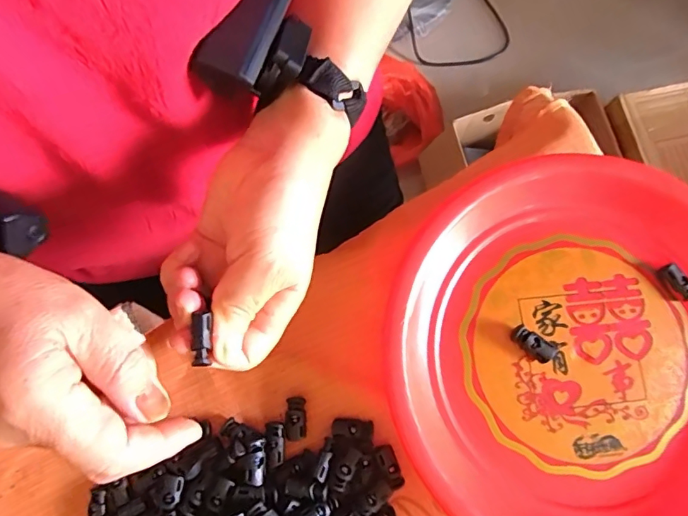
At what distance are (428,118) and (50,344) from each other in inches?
30.34

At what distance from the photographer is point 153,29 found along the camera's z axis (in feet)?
0.718

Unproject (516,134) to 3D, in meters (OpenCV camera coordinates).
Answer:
(0.148, -0.106, 0.423)

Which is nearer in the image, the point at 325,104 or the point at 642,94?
the point at 325,104

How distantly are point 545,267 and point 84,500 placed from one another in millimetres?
343

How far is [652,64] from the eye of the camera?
107.5 cm

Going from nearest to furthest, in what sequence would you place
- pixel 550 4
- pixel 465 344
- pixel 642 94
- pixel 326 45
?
1. pixel 326 45
2. pixel 465 344
3. pixel 642 94
4. pixel 550 4

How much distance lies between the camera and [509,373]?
0.324 meters

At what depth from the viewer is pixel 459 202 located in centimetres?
32.1

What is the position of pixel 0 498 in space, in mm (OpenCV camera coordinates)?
(-223, 157, 321)

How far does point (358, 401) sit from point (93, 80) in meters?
0.245

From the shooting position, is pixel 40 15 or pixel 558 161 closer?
pixel 40 15

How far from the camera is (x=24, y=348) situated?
19.6cm

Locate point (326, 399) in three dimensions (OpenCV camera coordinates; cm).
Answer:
(-1.2, 9.6, 33.3)

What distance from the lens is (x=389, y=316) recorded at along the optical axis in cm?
31.5

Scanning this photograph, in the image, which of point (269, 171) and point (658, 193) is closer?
point (269, 171)

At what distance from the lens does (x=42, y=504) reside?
0.319 meters

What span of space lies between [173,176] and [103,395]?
14.9 centimetres

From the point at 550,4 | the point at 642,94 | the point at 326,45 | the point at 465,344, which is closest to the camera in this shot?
the point at 326,45

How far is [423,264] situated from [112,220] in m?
0.212

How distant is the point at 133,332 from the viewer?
0.234 m

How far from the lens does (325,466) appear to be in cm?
31.1

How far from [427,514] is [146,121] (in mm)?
302
